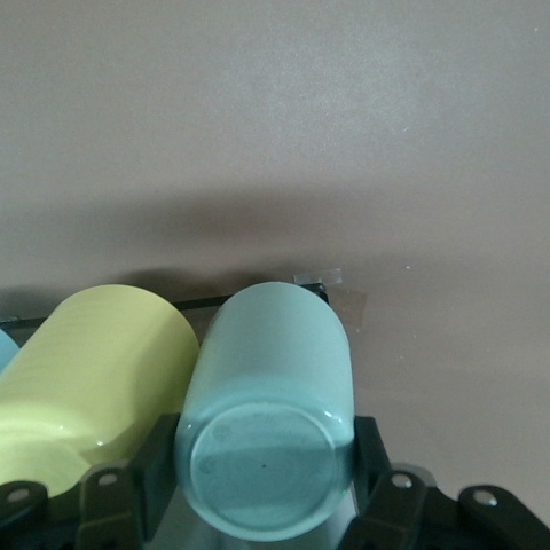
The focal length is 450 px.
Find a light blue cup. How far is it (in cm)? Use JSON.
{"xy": [265, 430], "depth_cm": 13.5}
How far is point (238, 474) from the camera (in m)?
0.138
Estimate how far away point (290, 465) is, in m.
0.137
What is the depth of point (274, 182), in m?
0.266
